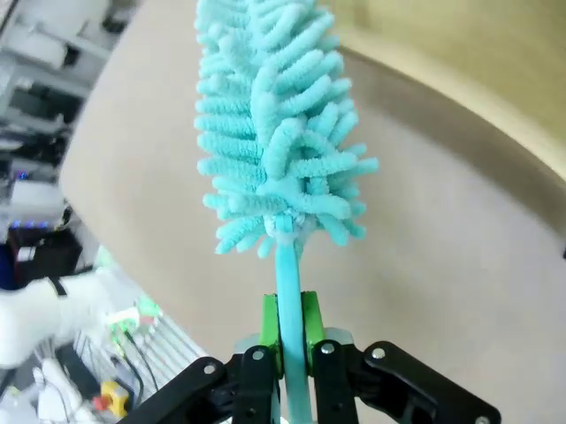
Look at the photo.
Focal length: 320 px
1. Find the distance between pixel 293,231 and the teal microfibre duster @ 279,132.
3.6 centimetres
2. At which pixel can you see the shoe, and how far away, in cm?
There isn't a shoe in this view.
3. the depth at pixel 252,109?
11.6 centimetres
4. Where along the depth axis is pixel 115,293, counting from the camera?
54.9 centimetres
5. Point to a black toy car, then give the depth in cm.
There isn't a black toy car in this view.
